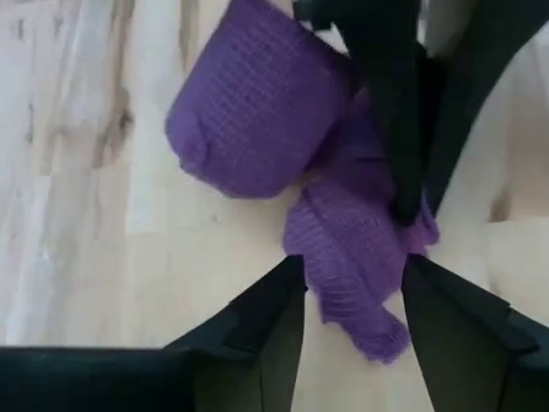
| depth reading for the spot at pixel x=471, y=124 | 4 inches |
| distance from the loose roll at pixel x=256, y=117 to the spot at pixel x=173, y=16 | 5 inches |
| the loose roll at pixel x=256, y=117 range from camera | 4 inches |
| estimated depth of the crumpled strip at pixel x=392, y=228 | 5 inches |
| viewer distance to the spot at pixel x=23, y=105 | 8 inches |
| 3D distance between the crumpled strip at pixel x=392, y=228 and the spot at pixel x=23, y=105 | 7 inches |
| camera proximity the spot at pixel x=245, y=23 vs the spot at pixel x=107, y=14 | the spot at pixel x=245, y=23 |
